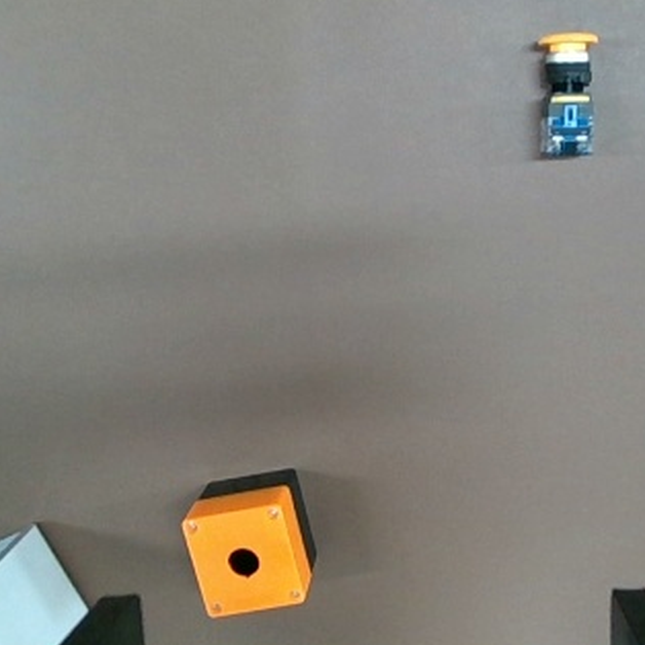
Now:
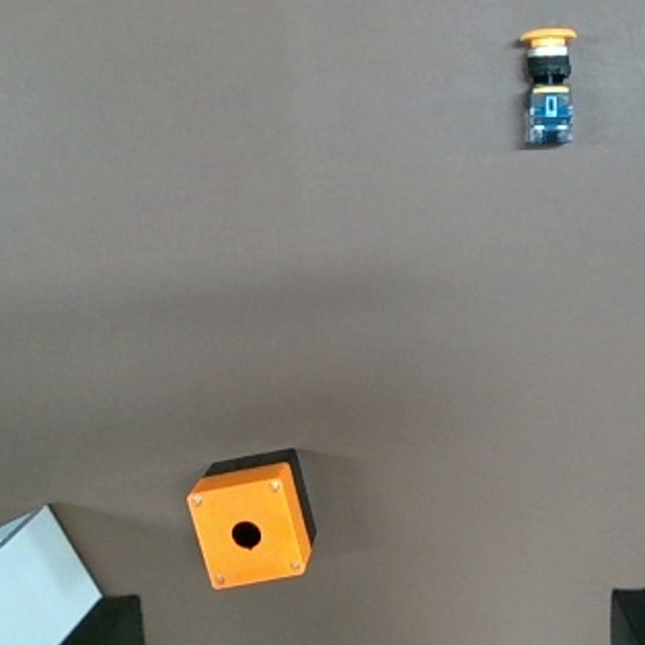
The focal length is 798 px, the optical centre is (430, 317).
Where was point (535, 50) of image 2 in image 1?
[553, 55]
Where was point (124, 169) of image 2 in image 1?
[116, 176]
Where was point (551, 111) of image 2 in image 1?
[570, 122]
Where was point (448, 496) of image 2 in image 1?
[455, 519]
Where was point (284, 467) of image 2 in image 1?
[283, 491]
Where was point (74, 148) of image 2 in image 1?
[63, 154]
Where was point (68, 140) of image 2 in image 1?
[57, 145]
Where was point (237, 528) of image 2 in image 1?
[233, 556]
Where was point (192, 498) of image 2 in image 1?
[187, 523]
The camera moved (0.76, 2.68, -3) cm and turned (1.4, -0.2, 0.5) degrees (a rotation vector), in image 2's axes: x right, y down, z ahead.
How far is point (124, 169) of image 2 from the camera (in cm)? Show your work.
In image 1: (116, 176)
Lens distortion: small
Corrected for the turn = (116, 176) rotated by (-1.4, 0.2, -0.5) degrees = (119, 199)
Disparity in y = 199 - 169 = 30 px
Pixels from centre = 199 - 317 = -118 px
Depth = (focal length * move down - pixels from centre * move ahead) / disparity = (798 * 2.68 - (-118) * (-3)) / 30 = (2138.64 - 354) / 30 = 1784.64 / 30 = 59.5 cm
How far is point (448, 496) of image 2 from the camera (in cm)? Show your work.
In image 1: (455, 519)
Lens distortion: small
Corrected for the turn = (455, 519) rotated by (-1.4, 0.2, -0.5) degrees = (460, 540)
Disparity in y = 540 - 496 = 44 px
Pixels from centre = 540 - 317 = 223 px
Depth = (focal length * move down - pixels from centre * move ahead) / disparity = (798 * 2.68 - 223 * (-3)) / 44 = (2138.64 - (-669)) / 44 = 2807.64 / 44 = 63.8 cm
